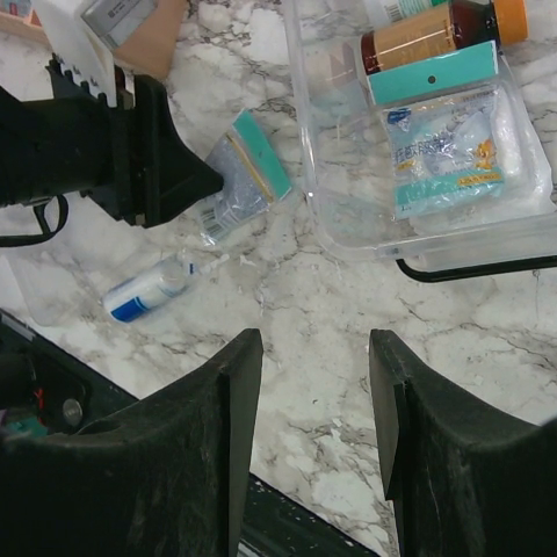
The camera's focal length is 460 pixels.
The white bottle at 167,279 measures 33 mm across.
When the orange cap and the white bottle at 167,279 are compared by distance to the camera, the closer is the orange cap.
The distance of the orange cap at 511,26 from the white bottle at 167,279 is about 318 mm.
